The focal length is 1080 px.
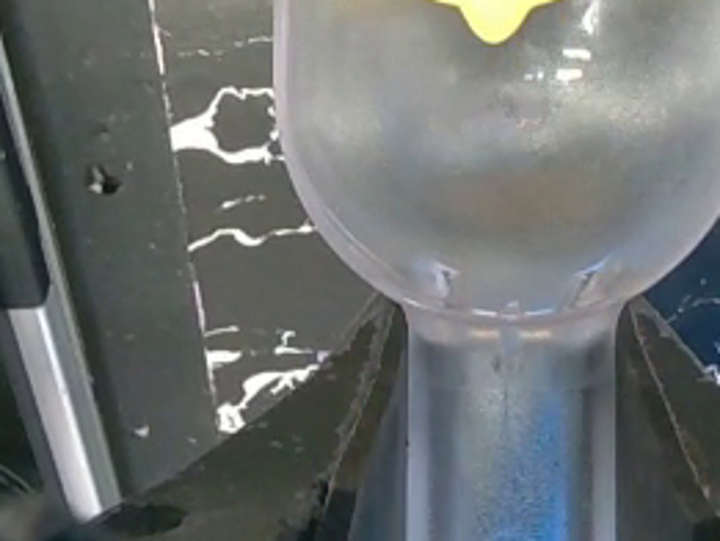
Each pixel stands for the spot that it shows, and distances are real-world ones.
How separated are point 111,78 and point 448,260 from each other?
0.559 feet

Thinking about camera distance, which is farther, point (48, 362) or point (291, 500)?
point (48, 362)

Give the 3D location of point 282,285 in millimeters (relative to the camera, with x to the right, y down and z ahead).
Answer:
(-21, 4, 323)

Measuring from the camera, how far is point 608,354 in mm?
129

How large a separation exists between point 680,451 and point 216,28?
0.652 ft

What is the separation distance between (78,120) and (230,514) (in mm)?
220

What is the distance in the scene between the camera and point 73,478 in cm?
37.2

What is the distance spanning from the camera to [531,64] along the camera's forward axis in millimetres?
120

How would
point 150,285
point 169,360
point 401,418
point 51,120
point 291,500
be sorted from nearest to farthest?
point 291,500
point 401,418
point 51,120
point 150,285
point 169,360

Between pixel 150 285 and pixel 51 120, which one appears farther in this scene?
pixel 150 285

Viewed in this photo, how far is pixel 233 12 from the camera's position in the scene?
259mm

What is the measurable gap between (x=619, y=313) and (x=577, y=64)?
0.030 metres

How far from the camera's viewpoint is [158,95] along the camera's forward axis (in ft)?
0.904

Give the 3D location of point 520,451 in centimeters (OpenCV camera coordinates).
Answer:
(1.9, 2.1, 12.5)

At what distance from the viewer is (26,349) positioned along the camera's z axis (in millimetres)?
329

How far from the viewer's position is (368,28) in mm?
123

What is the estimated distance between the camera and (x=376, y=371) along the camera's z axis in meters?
0.111

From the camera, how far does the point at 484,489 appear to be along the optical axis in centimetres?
12.6

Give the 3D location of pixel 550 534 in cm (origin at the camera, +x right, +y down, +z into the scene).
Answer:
(2.2, 3.0, 12.6)

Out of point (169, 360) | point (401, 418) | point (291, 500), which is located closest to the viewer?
point (291, 500)

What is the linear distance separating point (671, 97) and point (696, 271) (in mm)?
222

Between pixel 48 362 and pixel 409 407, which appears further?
pixel 48 362

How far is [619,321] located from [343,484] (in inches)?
2.03
